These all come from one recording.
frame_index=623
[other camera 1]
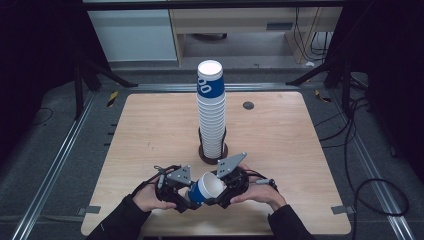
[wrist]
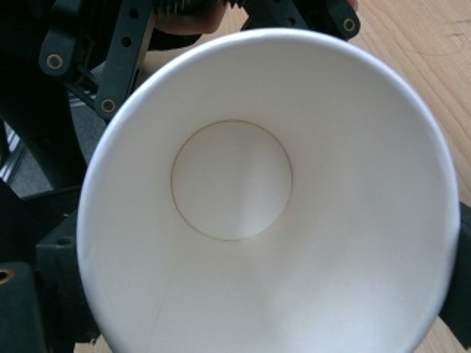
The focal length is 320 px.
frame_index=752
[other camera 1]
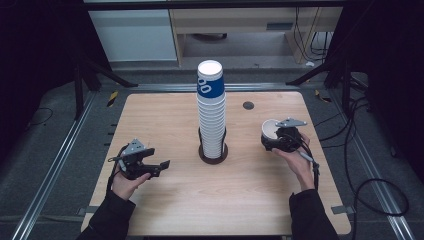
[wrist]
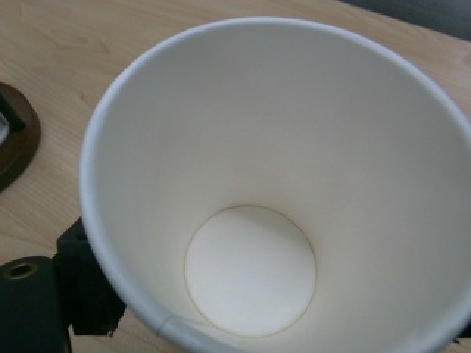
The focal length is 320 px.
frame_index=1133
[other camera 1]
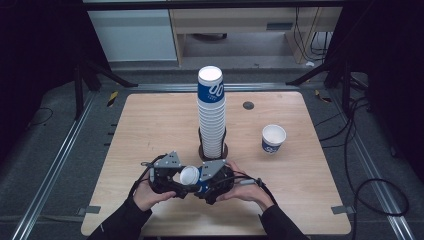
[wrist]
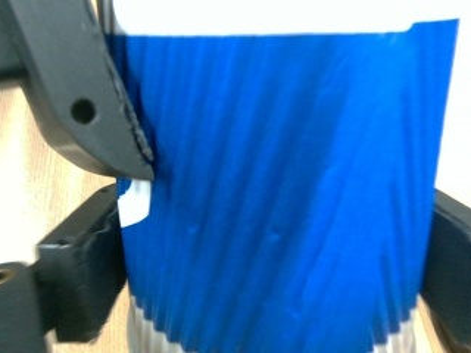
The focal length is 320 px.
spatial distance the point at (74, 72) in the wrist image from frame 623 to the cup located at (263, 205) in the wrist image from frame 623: 8.5 centimeters
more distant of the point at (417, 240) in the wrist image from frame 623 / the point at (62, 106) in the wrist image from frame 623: The point at (62, 106) in the wrist image from frame 623
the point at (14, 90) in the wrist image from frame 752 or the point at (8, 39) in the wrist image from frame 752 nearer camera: The point at (14, 90) in the wrist image from frame 752
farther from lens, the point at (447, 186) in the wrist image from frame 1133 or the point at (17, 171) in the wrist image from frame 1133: The point at (447, 186) in the wrist image from frame 1133
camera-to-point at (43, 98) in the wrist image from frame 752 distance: 22.8 centimeters
